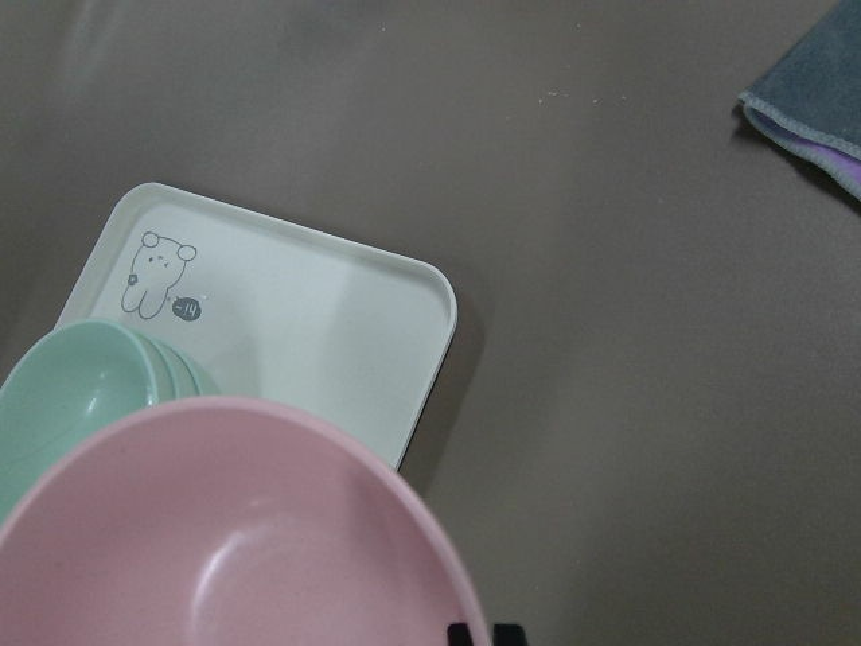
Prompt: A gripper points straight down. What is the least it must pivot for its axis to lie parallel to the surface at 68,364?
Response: around 23°

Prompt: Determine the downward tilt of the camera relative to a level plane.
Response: around 63°

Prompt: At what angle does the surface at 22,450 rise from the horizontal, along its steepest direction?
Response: around 63°

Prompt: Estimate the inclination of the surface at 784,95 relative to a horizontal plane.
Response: around 8°

